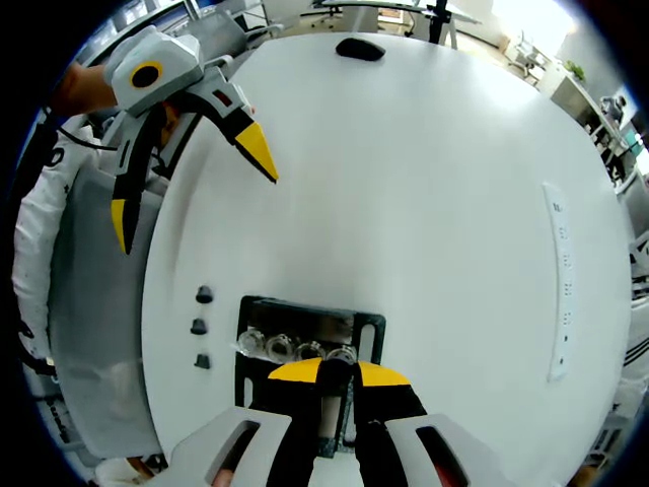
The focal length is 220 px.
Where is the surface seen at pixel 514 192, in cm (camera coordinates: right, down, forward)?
(24.0, -8.9, 20.3)

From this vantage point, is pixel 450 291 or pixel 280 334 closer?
pixel 280 334

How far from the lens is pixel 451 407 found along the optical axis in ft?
0.530

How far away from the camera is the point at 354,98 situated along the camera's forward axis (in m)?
0.243

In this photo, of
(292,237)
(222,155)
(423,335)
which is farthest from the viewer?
(222,155)

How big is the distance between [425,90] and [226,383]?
0.482 metres

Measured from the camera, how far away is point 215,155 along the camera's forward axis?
0.239 metres

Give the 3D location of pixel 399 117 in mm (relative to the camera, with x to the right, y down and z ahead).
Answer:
(85, -188, 232)

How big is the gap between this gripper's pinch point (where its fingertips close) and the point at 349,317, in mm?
31

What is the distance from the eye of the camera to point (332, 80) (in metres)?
0.256

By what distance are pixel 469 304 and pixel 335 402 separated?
15.6 centimetres

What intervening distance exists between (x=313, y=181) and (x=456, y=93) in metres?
0.308

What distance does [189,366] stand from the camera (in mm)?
185

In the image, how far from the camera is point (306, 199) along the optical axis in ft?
0.700

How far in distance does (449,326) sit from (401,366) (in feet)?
0.200

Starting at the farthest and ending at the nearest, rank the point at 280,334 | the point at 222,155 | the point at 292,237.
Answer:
the point at 222,155 → the point at 292,237 → the point at 280,334

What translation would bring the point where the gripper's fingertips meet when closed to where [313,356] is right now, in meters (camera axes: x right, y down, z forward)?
(-0.018, 0.005, 0.009)

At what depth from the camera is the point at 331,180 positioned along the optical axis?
21.6 cm

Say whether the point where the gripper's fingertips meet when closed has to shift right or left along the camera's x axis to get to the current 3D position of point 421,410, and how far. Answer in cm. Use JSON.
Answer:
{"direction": "right", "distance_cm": 2.7}

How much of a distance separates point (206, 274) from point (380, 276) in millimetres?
183

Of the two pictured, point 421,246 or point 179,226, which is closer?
point 421,246

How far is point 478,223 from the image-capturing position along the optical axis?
19.8cm

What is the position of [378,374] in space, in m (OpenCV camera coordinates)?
(0.020, 0.055, 0.089)

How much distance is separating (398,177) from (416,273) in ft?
0.342

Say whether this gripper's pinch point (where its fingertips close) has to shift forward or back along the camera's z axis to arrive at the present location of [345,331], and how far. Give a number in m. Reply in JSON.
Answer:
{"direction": "forward", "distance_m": 0.019}

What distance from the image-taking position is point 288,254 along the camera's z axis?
7.99 inches

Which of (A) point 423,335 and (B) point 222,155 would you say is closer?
(A) point 423,335
